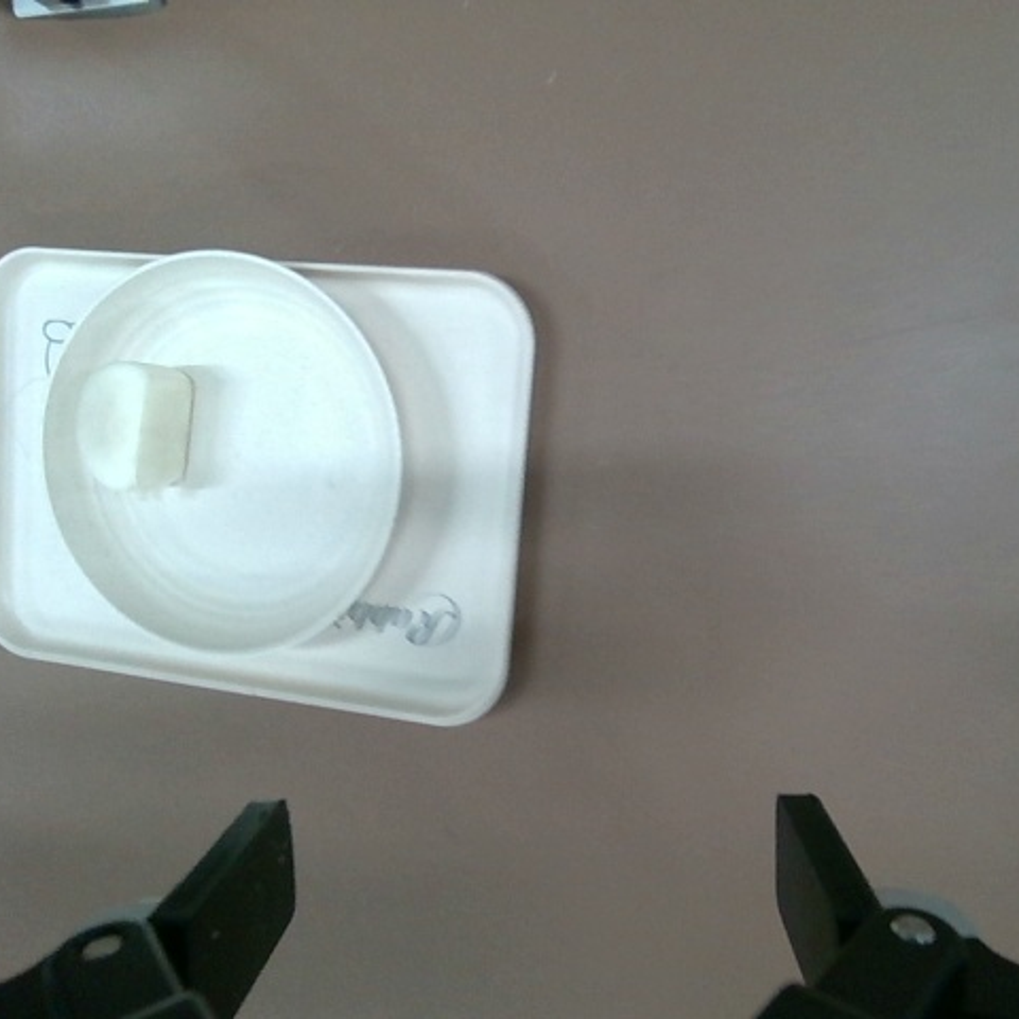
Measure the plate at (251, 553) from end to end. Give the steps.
Physical size ≈ 19.9 cm
Opposite edges: (221, 253), (221, 650)
Apparent size = 650 − 253 = 397 px
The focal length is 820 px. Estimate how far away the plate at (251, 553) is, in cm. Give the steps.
Distance = focal length × physical size ÷ apparent size = 820 × 19.9 ÷ 397 = 41.1 cm
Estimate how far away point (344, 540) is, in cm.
41.1
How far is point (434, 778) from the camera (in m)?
0.419
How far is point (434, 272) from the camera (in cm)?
39.0
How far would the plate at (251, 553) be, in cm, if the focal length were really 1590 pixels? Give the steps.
Distance = focal length × physical size ÷ apparent size = 1590 × 19.9 ÷ 397 = 79.7 cm
